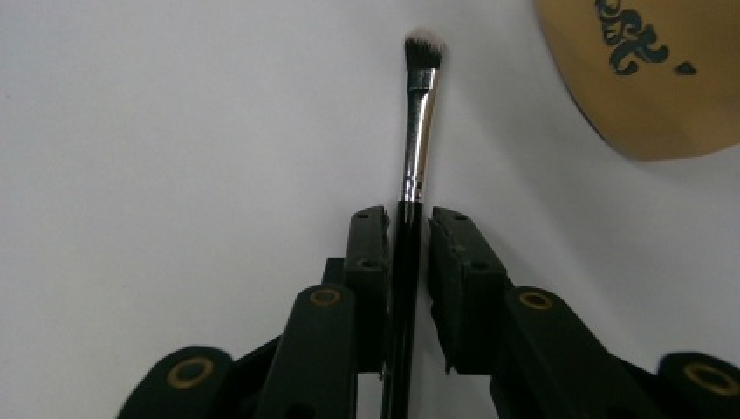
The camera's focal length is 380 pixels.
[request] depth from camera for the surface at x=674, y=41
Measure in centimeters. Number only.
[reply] 7.5
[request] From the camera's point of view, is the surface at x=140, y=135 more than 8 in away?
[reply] No.
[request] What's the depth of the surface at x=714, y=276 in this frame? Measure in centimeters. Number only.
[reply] 10.7
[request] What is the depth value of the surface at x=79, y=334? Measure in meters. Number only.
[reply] 0.112
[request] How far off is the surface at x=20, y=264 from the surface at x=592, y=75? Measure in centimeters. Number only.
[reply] 17.3
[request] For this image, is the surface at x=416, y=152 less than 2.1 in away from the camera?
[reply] No.
